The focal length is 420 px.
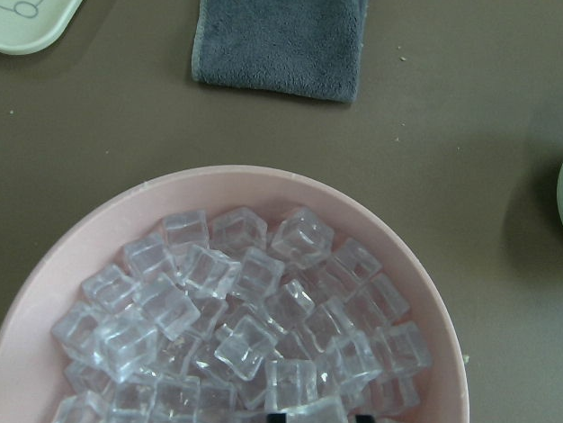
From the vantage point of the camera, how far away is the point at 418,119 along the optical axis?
0.317 m

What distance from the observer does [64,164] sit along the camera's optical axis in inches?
11.48

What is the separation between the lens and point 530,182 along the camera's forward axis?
1.017 feet

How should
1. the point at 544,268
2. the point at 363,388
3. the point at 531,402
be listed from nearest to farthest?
the point at 363,388 < the point at 531,402 < the point at 544,268

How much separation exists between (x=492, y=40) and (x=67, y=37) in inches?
13.19

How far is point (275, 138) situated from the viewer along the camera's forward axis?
0.306 meters

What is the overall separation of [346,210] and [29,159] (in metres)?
0.229

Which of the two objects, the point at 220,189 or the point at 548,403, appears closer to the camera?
the point at 220,189

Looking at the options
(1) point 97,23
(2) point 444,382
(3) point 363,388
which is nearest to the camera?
(2) point 444,382

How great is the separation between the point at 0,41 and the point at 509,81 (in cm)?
38.6

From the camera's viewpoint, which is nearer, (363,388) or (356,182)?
(363,388)

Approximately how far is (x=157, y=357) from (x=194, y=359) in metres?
0.019

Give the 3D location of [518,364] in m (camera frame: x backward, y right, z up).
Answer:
(-0.278, 0.160, -0.103)

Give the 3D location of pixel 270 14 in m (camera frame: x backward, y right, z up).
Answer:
(-0.319, -0.009, 0.151)

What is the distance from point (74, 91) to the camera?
305mm

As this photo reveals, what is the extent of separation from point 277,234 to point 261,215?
0.59 inches

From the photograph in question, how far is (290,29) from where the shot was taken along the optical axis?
0.317m

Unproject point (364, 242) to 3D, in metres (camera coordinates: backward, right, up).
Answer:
(-0.212, 0.042, -0.016)

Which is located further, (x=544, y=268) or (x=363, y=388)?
(x=544, y=268)

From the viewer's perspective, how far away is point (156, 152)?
0.977ft

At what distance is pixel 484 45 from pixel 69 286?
344mm

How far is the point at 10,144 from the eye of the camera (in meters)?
0.292

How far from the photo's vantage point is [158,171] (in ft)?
0.967
